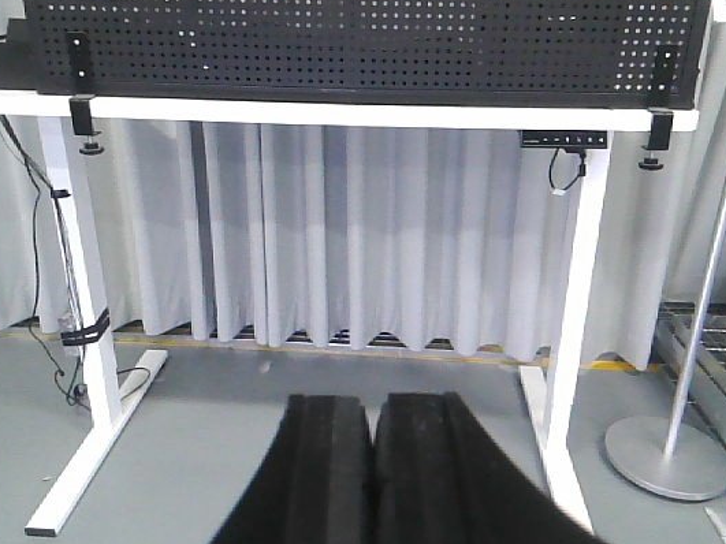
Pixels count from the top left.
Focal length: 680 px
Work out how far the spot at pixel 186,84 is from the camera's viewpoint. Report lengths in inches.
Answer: From where the picture was taken, the spot at pixel 186,84 is about 41.0 in away.
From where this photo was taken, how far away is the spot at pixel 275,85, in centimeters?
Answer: The estimated depth of the spot at pixel 275,85 from the camera is 103.2 cm.
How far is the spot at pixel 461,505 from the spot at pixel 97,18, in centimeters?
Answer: The vector from the spot at pixel 461,505 to the spot at pixel 97,18 has a length of 108.9 cm.
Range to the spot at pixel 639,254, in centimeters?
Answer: The camera sees the spot at pixel 639,254 at a depth of 182.2 cm.
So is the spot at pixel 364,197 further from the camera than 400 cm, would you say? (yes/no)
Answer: no
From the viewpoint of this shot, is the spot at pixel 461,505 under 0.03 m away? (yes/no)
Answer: no
